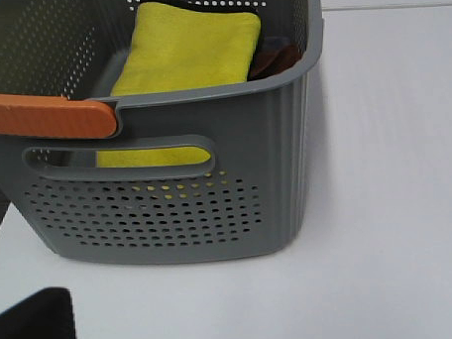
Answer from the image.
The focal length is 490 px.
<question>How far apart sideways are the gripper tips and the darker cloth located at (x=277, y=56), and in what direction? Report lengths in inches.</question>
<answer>Right 0.4 in.</answer>
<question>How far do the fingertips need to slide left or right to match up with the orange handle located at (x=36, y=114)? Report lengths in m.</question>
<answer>Left 0.121 m.</answer>
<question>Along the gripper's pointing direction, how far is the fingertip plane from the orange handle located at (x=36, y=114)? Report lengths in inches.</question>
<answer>6.1 in.</answer>
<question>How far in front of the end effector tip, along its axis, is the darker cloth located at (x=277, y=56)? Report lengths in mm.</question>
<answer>439 mm.</answer>
